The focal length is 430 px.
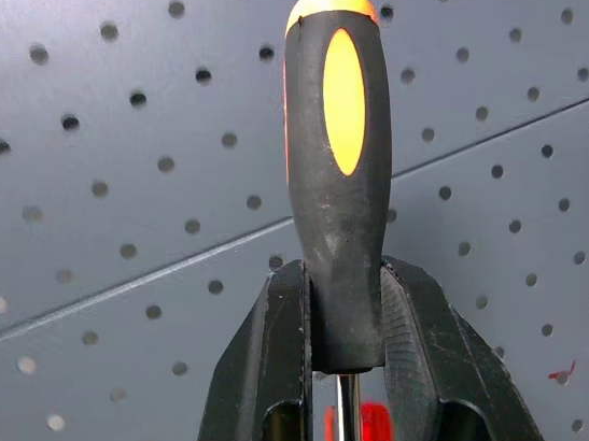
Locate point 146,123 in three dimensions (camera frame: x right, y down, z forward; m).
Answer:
(-0.062, -0.041, 0.179)

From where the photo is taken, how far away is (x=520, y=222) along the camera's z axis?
0.209m

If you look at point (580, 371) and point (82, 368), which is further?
point (580, 371)

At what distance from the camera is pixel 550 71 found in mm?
205

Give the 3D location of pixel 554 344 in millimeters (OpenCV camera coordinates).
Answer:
(137, 66, 216)

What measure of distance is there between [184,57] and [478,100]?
13.5 cm

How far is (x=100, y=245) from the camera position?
0.179 m

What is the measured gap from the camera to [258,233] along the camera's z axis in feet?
0.612

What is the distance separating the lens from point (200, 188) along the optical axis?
18.3 cm

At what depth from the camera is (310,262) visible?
0.090 meters

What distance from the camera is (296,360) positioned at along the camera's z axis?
6.5cm

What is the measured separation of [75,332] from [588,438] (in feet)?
0.882

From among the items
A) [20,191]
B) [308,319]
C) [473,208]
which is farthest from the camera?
[473,208]

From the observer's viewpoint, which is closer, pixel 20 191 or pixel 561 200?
pixel 20 191

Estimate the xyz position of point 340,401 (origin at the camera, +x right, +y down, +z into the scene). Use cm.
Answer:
(1.0, 4.1, 9.2)

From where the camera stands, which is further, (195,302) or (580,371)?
(580,371)

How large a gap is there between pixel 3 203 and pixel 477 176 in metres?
0.209

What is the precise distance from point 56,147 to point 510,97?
0.675 feet

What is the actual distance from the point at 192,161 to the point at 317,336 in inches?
4.60

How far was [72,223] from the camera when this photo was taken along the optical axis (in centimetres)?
17.6

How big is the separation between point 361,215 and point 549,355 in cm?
19.0

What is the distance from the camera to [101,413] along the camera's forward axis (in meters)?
0.184

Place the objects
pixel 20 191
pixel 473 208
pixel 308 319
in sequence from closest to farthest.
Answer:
pixel 308 319 < pixel 20 191 < pixel 473 208
